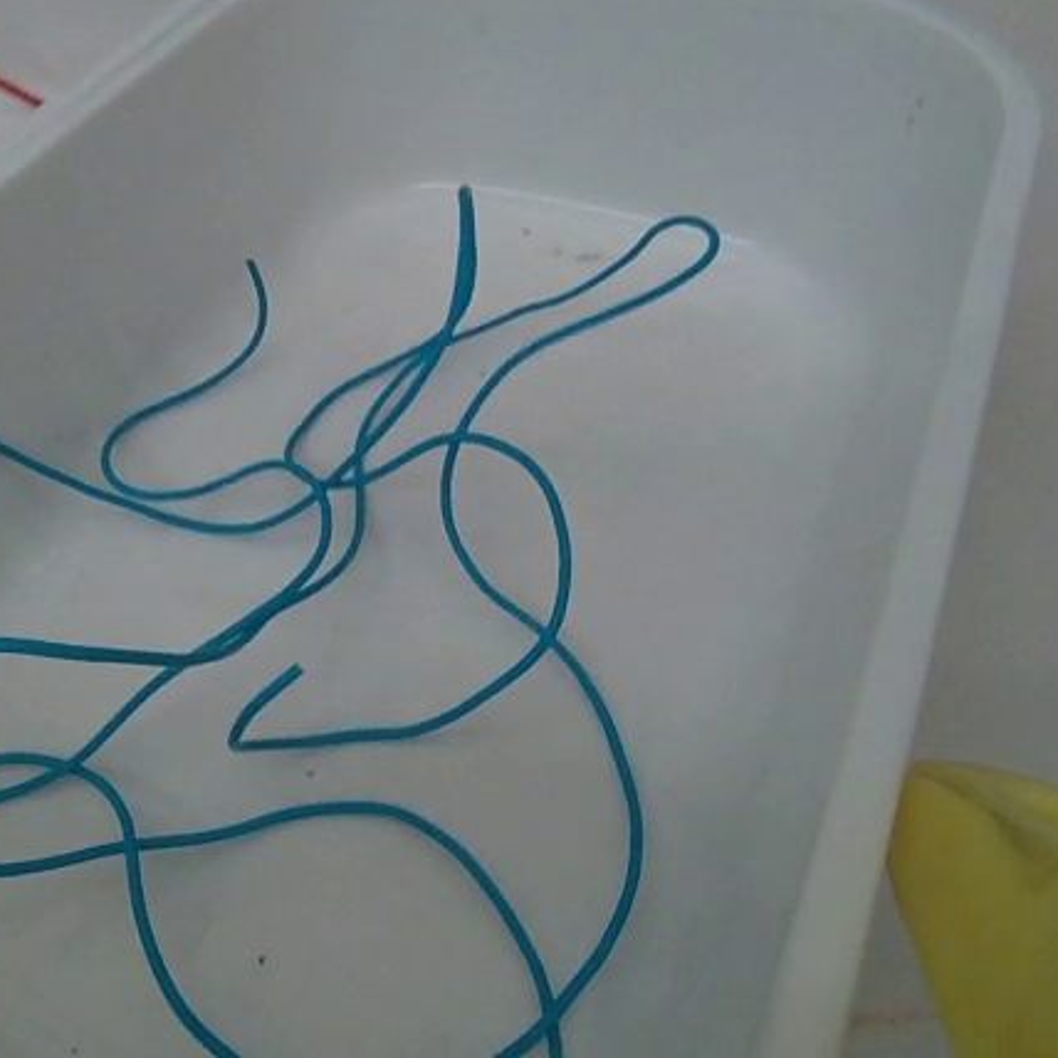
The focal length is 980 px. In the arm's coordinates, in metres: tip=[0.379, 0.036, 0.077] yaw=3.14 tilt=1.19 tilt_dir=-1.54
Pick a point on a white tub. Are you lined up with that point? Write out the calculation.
White tub: pixel (755, 446)
Where the gripper would land if it went straight down: (445, 976)
Error right in the picture ≈ 0.065 m
Error up in the picture ≈ 0.096 m
Picture right, in the arm's axes = (cos(yaw), sin(yaw)) = (cos(3.14), sin(3.14)) = (-1.000, 0.002)
Picture up, in the arm's axes = (-sin(yaw), cos(yaw)) = (-0.002, -1.000)
Move = error right * picture right + error up * picture up = 0.065 * (-1.000, 0.002) + 0.096 * (-0.002, -1.000) = (-0.065, -0.096) m
New position = tip + move = (0.379, 0.036) + (-0.065, -0.096) = (0.314, -0.060) m
Distance to move = sqrt((-0.065)^2 + (-0.096)^2) = 0.116 m
Lined up (within 0.02 m)? 0.116 >= 0.02, so no
